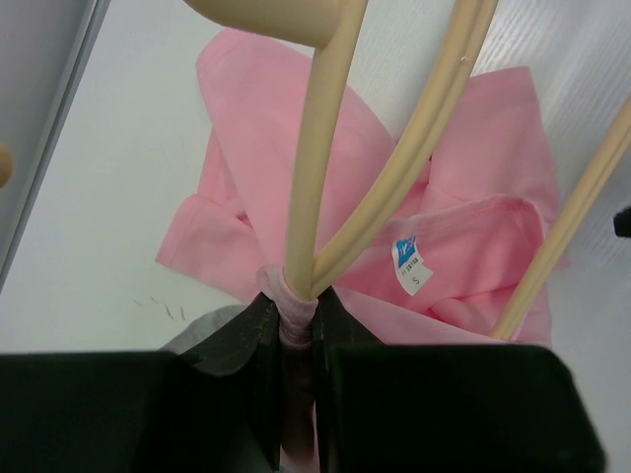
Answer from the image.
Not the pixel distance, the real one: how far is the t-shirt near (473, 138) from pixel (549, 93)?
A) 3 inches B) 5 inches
A
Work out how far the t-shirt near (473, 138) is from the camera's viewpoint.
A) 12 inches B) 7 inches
A
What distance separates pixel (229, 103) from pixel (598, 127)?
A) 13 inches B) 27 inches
A
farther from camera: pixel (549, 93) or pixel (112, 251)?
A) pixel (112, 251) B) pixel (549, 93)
A
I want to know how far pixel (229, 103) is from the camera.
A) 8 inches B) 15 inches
B
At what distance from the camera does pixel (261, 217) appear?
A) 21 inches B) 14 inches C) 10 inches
B
